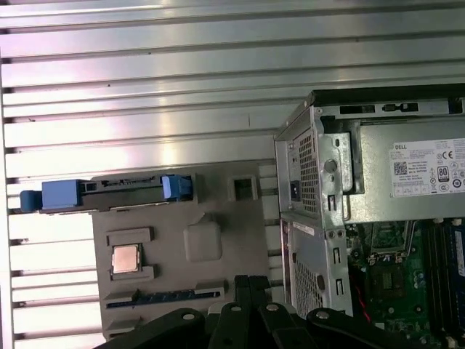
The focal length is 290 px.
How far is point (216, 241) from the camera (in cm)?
23.0
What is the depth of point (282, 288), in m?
0.374
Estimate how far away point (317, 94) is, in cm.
21.0
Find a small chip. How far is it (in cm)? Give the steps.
Location: (126, 256)
Endpoints: (112, 260), (140, 257)
Apparent size = √((140 − 112)² + (260 − 257)²) = 28 px
Physical size ≈ 3.4 cm
Distance = focal length × physical size / apparent size = 290 × 3.4 / 28 = 35.2 cm
